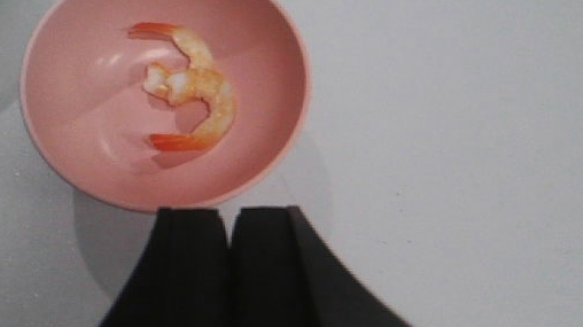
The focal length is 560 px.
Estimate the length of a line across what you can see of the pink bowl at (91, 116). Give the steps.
True span ≈ 13.6 cm
Edges: (20, 96), (307, 71)
Apparent span = √((307 - 20)² + (96 - 71)²) = 288 px
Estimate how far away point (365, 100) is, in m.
0.337
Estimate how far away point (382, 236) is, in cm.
30.0
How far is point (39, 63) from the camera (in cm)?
27.4
